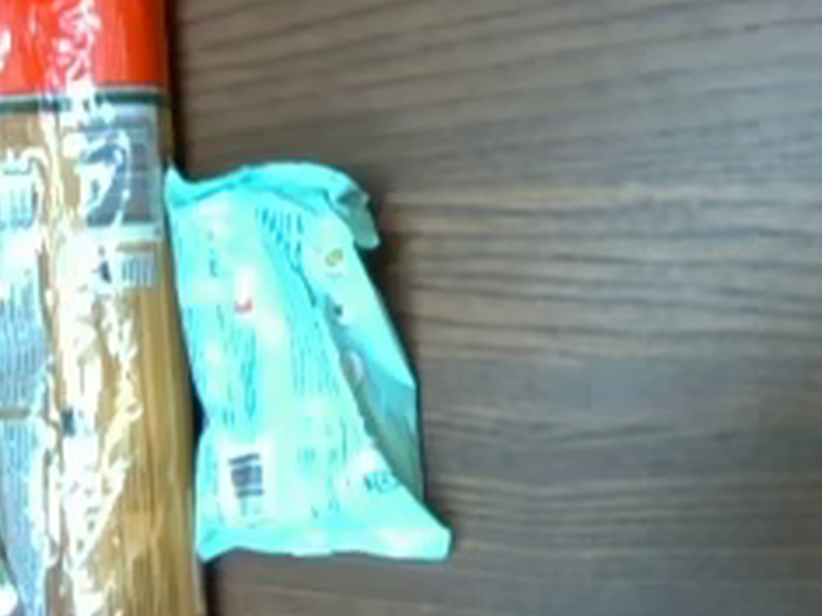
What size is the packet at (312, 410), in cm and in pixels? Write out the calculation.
Real size ≈ 12.3 cm
Edge pixels: (290, 165), (325, 552)
Size in the image = √((325 - 290)² + (552 - 165)²) = 389 px
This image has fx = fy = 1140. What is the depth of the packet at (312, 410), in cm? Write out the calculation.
Depth = focal length · real size / size in the image = 1140 · 12.3 / 389 = 36.0 cm
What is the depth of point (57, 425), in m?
0.364
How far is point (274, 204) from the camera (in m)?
0.351
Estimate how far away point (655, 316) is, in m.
0.346
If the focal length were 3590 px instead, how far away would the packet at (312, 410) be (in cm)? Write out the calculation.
Depth = focal length · real size / size in the image = 3590 · 12.3 / 389 = 113.5 cm
